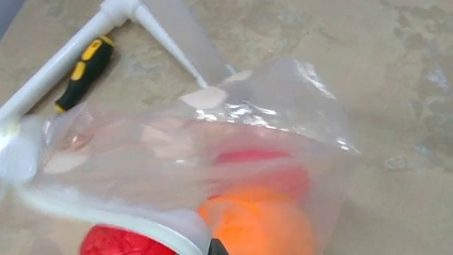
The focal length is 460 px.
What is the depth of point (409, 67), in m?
0.43
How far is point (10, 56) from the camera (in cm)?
62.4
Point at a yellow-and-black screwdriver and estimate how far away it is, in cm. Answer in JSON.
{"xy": [84, 73], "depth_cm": 53.7}
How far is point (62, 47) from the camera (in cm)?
59.4
